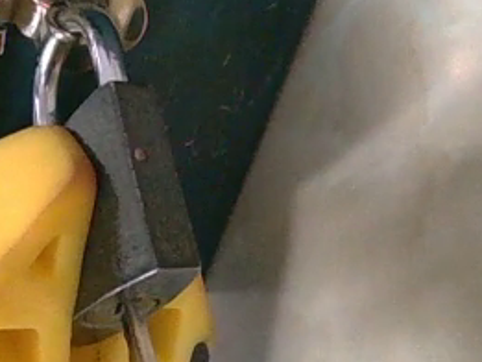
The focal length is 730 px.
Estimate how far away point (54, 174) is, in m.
0.100
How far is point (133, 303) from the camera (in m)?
0.103
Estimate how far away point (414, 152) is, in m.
0.110
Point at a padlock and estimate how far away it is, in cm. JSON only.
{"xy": [141, 259], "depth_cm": 9.6}
